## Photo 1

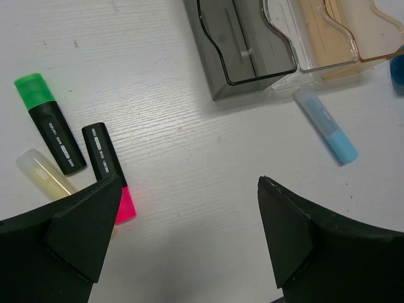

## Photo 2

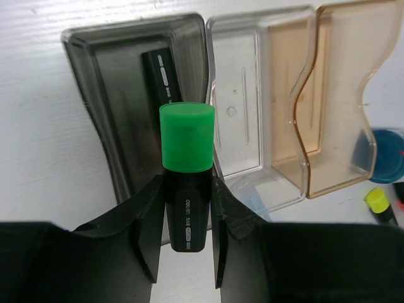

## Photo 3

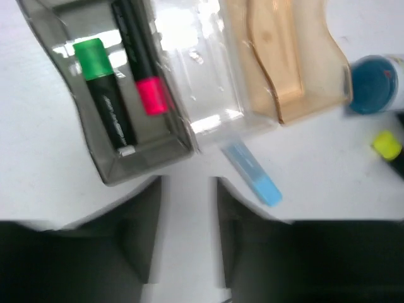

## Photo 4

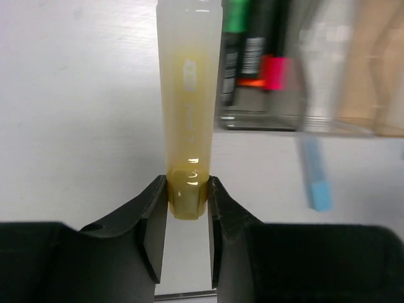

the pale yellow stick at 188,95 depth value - 10.6 cm.
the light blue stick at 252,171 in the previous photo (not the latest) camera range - 29.1 cm.
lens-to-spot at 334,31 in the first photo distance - 34.5 cm.
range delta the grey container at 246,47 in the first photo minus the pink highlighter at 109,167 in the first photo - 6.4 cm.
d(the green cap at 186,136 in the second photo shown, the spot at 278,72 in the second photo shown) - 17.4 cm.
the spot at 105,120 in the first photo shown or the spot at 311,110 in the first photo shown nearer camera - The spot at 105,120 in the first photo shown.
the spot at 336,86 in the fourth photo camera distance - 29.8 cm.
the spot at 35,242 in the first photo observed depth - 7.2 cm.
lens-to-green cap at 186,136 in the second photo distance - 11.5 cm.
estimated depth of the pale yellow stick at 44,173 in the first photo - 24.2 cm.
